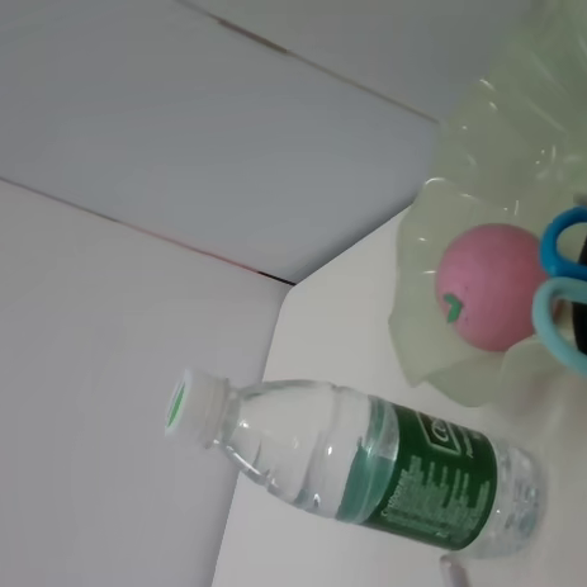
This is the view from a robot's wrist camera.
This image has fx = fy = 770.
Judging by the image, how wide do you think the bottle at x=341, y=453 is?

About 5.6 cm.

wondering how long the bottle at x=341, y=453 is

About 17.8 cm.

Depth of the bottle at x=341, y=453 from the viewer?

About 33.6 cm.

